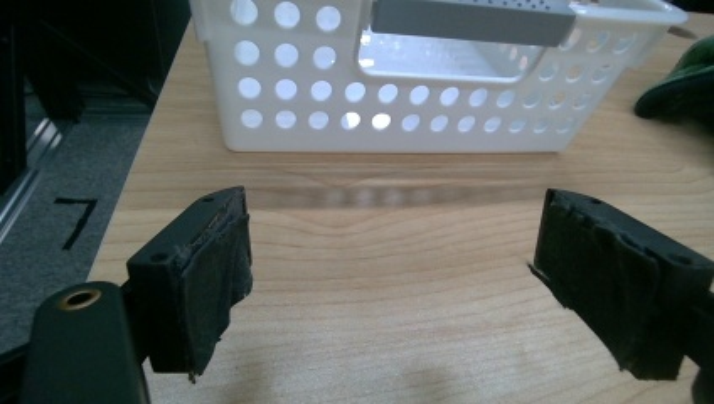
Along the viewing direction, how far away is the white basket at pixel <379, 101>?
16.7 centimeters.
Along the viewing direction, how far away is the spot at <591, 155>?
22.3 centimeters.
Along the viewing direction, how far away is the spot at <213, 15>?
13.0 centimeters.
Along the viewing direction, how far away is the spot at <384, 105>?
16.9 centimeters.
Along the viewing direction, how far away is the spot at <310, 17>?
13.4 centimeters.
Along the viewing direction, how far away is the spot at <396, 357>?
12.1 centimeters.
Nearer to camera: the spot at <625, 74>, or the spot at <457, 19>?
The spot at <457, 19>.
